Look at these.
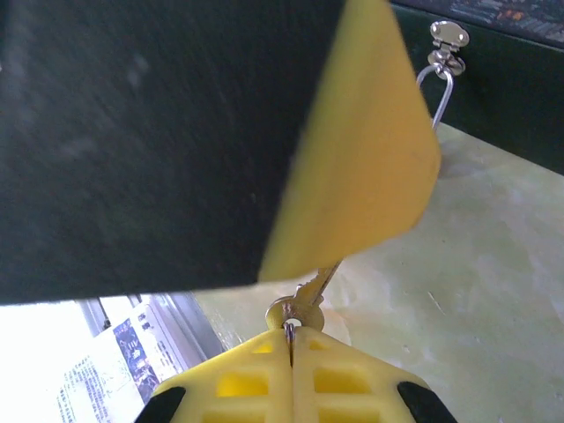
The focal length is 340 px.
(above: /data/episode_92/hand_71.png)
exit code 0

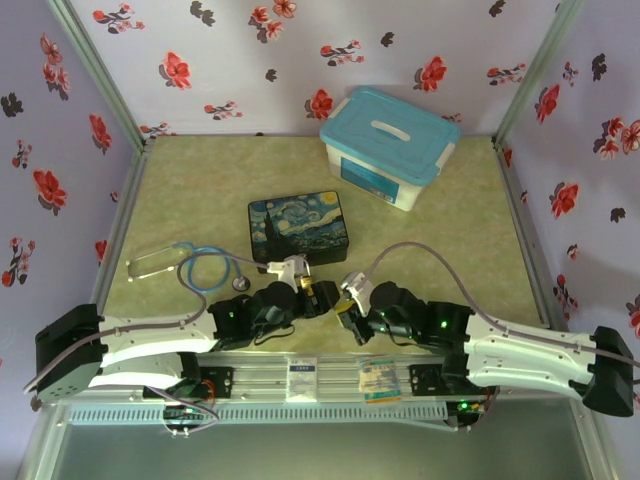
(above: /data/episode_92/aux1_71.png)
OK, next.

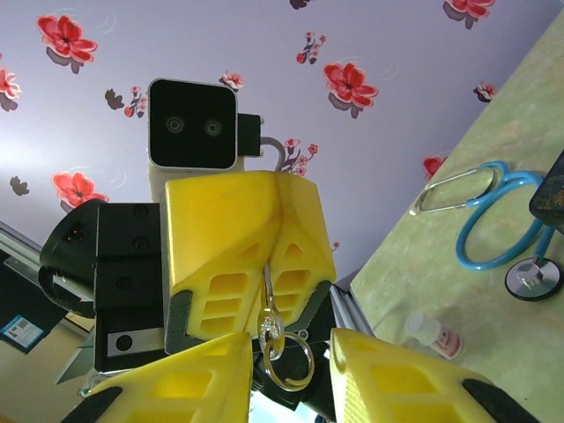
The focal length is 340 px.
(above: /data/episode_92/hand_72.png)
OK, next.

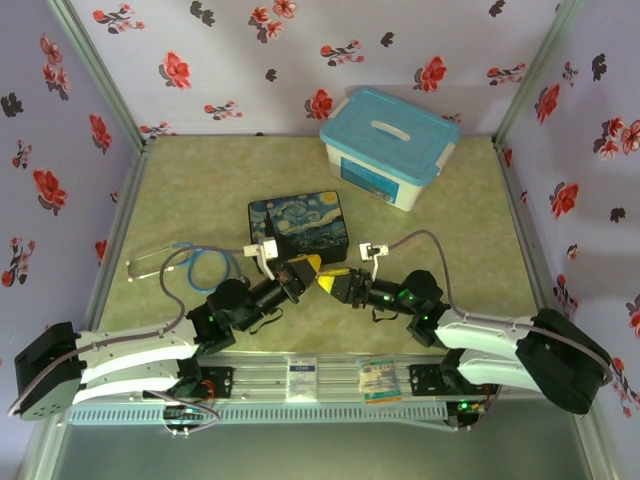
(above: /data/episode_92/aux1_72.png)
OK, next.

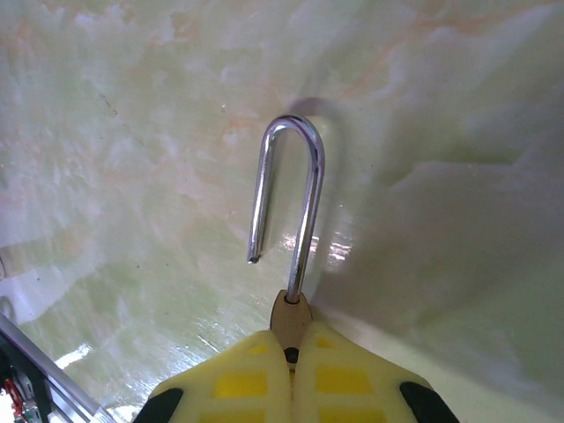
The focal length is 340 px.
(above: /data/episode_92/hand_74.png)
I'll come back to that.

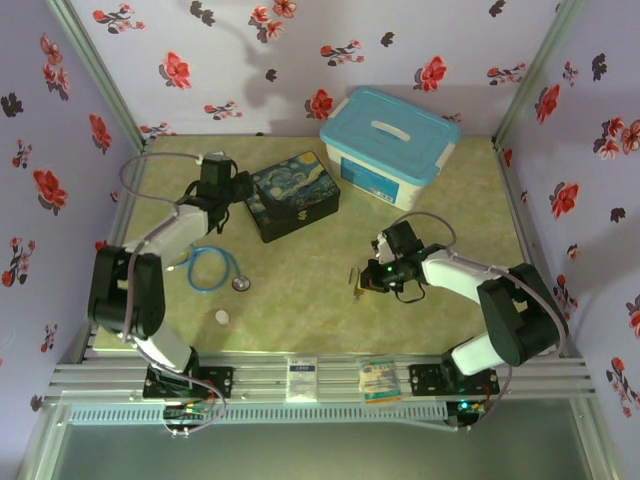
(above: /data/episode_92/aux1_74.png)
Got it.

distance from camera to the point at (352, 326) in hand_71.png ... 8.4 inches.
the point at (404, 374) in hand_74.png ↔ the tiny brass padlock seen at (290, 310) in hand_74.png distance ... 1.7 inches.
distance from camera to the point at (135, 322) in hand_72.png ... 5.5 inches.
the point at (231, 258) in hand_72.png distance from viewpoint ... 3.4 inches.
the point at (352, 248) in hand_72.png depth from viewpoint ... 28.6 inches.
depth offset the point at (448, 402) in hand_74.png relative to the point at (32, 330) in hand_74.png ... -8.6 inches.
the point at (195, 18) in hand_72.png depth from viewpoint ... 25.7 inches.
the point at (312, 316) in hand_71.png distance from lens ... 3.8 inches.
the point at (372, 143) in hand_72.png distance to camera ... 27.4 inches.
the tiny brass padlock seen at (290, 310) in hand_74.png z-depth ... 4.1 inches.
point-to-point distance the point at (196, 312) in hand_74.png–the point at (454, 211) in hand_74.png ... 4.5 inches.
